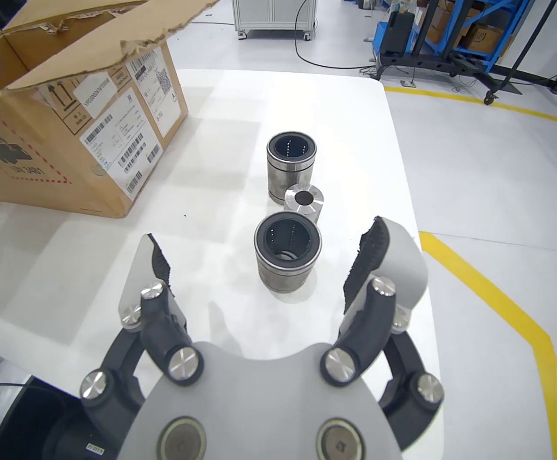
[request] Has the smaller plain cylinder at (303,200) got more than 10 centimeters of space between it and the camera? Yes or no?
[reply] yes
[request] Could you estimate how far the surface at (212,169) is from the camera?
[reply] I'd say 29.8 centimeters.
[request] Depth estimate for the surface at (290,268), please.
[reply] The surface at (290,268) sits about 15.1 centimeters away.
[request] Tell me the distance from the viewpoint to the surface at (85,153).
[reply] It's about 19.3 centimeters away.
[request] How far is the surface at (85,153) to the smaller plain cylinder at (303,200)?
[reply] It comes to 21.8 centimeters.
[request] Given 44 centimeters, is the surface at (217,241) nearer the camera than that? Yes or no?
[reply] yes
